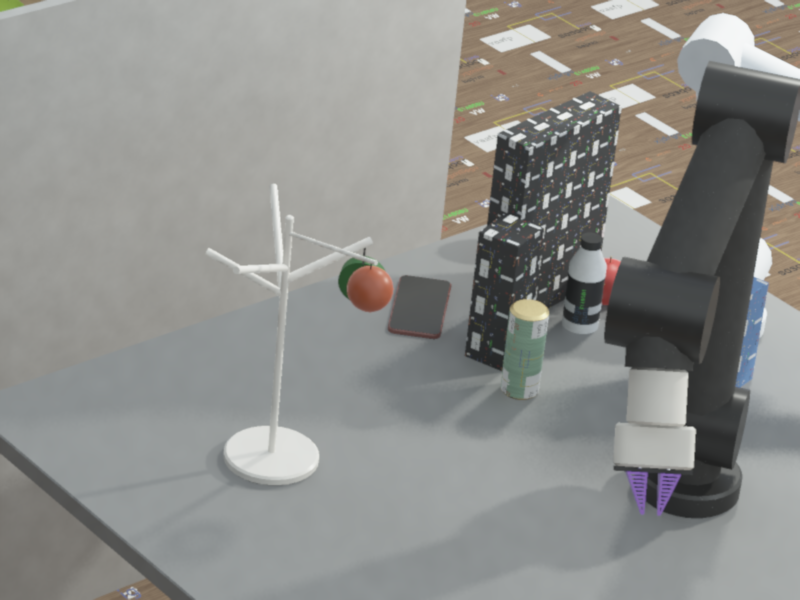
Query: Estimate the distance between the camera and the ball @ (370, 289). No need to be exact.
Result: That's 3.7 metres.
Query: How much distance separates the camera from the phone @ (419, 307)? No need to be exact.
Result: 4.3 metres or so.
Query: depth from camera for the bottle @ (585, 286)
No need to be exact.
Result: Approximately 4.2 metres.
